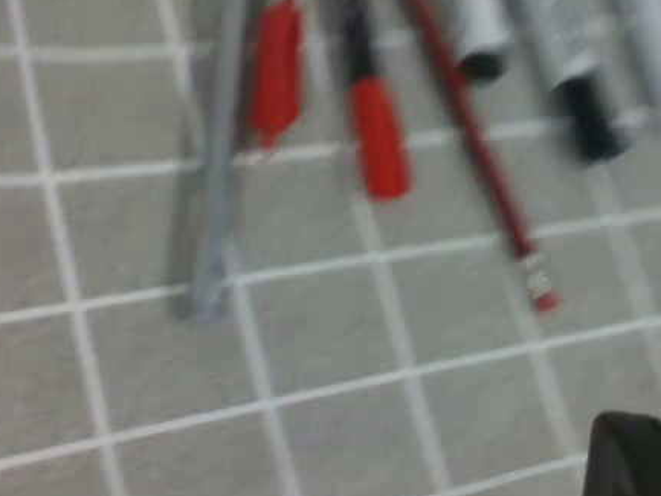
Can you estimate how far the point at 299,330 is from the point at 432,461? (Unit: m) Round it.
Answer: 0.06 meters
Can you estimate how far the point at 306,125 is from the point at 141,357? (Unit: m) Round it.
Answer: 0.09 meters
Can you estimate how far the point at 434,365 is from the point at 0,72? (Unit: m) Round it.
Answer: 0.16 meters
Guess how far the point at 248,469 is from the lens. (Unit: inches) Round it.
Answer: 10 inches
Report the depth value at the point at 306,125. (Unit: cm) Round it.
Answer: 30 centimeters
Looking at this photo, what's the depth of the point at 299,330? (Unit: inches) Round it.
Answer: 11 inches
